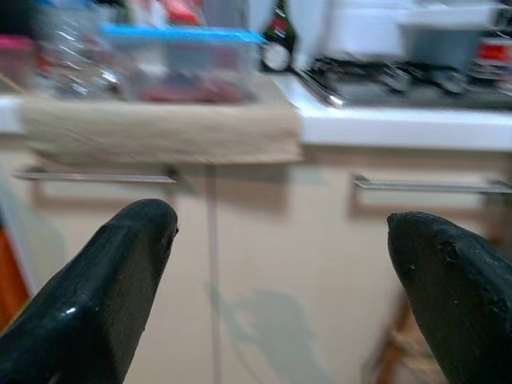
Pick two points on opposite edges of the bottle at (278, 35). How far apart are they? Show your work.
Physical size ≈ 8.0 cm
Opposite edges: (263, 35), (297, 37)
Size in the image = √((297 - 263)² + (37 - 35)²) = 34 px
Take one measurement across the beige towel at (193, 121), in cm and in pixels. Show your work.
Physical size ≈ 32.4 cm
Opposite edges: (25, 126), (299, 118)
Size in the image = √((299 - 25)² + (126 - 118)²) = 274 px
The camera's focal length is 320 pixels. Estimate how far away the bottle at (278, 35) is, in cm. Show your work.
Depth = focal length · physical size / size in the image = 320 · 8.0 / 34 = 75.3 cm
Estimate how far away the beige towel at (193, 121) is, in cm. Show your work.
Depth = focal length · physical size / size in the image = 320 · 32.4 / 274 = 37.8 cm
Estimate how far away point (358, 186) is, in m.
0.425
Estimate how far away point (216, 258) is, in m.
0.484
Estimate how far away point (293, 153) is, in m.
0.378
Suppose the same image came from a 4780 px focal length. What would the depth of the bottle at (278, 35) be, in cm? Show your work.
Depth = focal length · physical size / size in the image = 4780 · 8.0 / 34 = 1124.7 cm
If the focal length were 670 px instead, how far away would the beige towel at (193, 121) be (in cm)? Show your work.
Depth = focal length · physical size / size in the image = 670 · 32.4 / 274 = 79.2 cm
